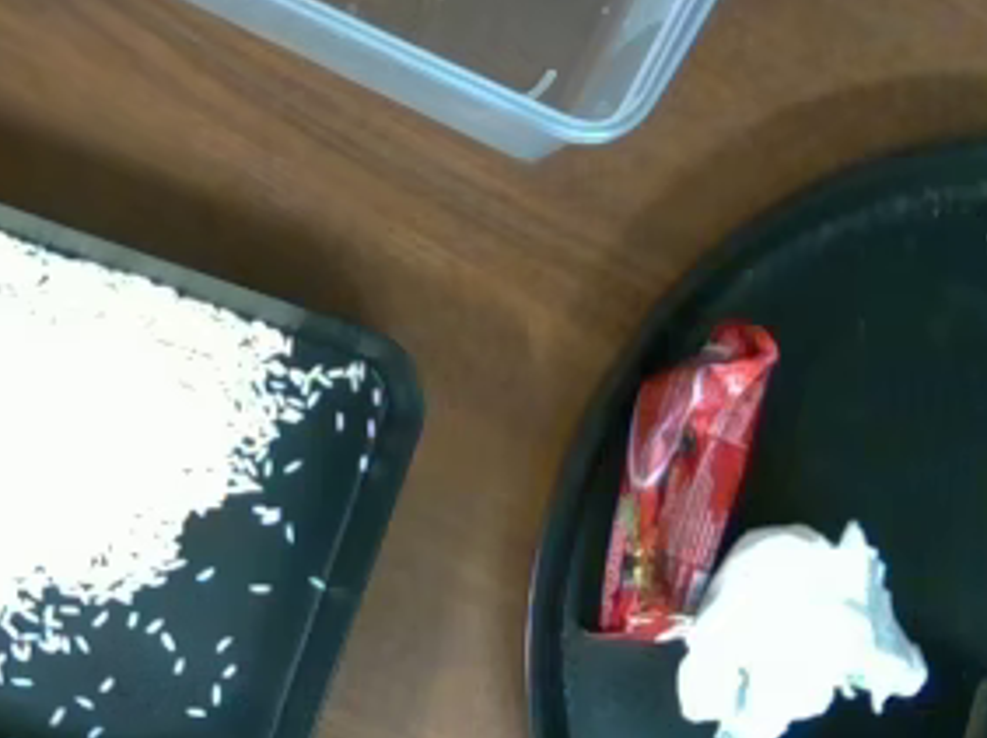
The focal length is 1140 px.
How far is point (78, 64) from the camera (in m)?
0.392
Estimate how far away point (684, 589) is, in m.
0.372
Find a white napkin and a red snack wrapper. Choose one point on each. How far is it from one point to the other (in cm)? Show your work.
White napkin: at (792, 634), depth ≈ 37.2 cm
Red snack wrapper: at (701, 396), depth ≈ 37.4 cm
Gap in the image plane ≈ 8.3 cm
Depth gap = 37.4 − 37.2 = 0.2 cm
Distance = √(gap in the image plane² + depth gap²) = √(8.3² + 0.2²) = 8.3 cm
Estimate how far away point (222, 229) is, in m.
0.395
